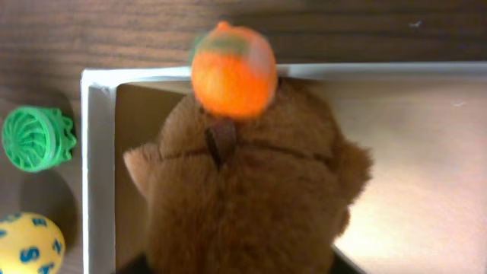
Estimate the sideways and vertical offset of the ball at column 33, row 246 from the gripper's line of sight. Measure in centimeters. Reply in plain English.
15.4 centimeters left and 7.8 centimeters down to line up with the ball at column 33, row 246.

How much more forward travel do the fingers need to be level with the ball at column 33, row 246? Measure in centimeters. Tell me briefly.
5.7 centimeters ahead.

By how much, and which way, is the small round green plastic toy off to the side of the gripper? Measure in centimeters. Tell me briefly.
It's 15.5 centimeters left.

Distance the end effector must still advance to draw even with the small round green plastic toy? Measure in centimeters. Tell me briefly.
The small round green plastic toy: 9.6 centimeters.

